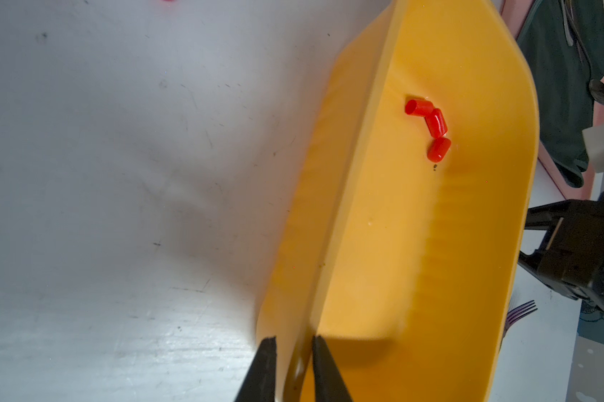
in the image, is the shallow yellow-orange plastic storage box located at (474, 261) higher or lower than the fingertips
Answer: higher
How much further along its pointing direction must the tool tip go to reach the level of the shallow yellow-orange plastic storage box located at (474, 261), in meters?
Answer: 0.083 meters
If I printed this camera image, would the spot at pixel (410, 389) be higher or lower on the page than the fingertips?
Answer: lower
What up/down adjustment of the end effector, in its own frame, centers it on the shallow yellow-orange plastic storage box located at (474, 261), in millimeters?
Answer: down: 25 millimeters
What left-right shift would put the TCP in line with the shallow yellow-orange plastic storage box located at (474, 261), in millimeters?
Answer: right: 135 millimeters
